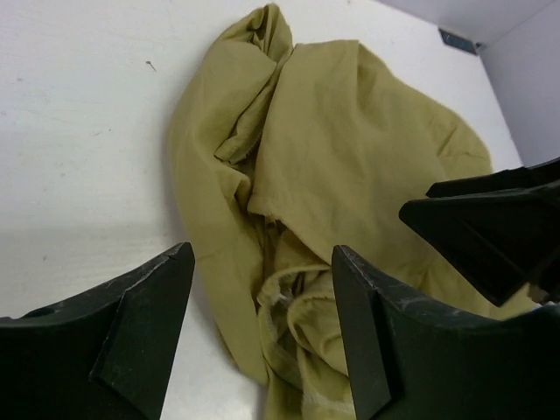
<question>Determine the left-right offset of the jacket located at (350, 149) from the fingertips.</question>
<answer>Right 66 mm</answer>
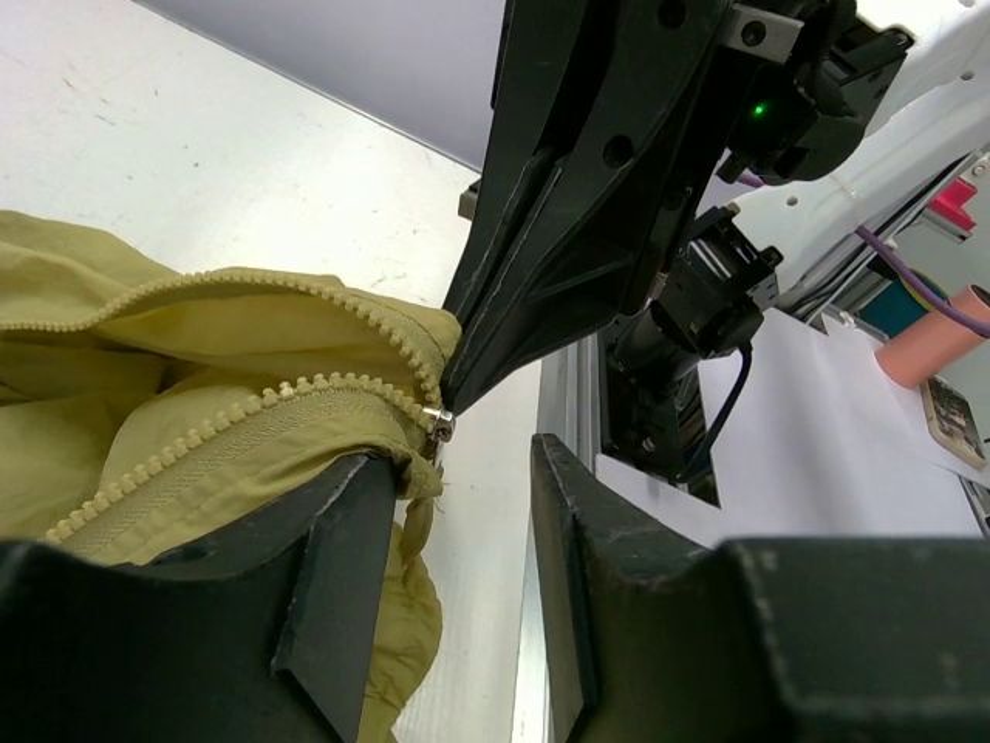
<question>Determine the left-right offset of the jacket located at (201, 333) from the fingertips.</question>
<answer>Left 82 mm</answer>
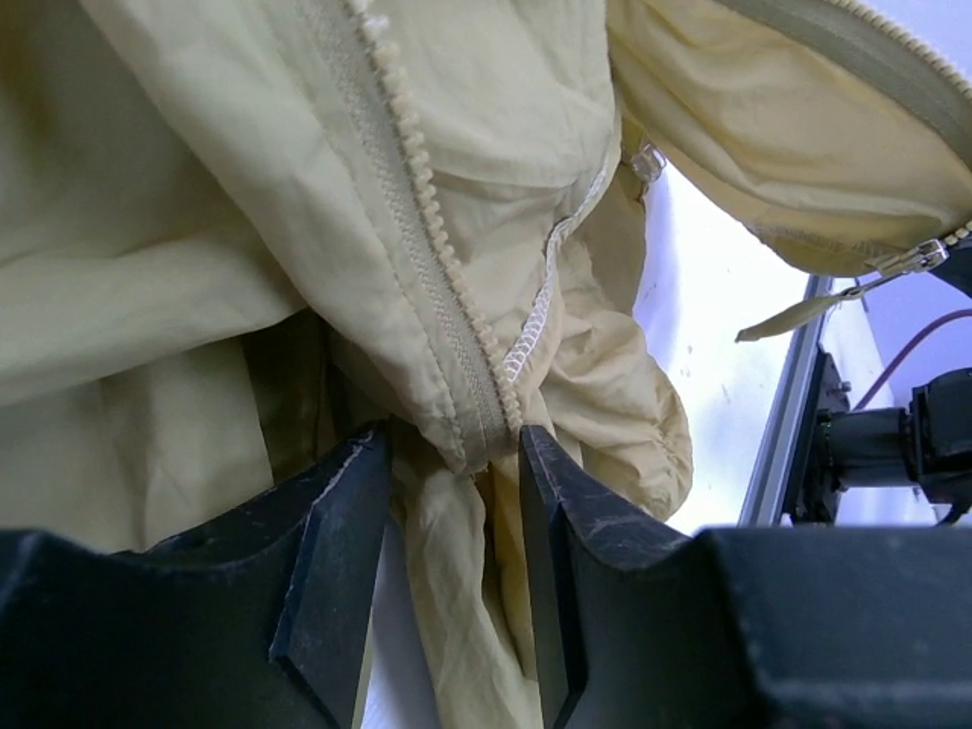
<question>Determine the left-right offset of the metal puller located at (933, 254) from the fingertips.</question>
<answer>Right 164 mm</answer>
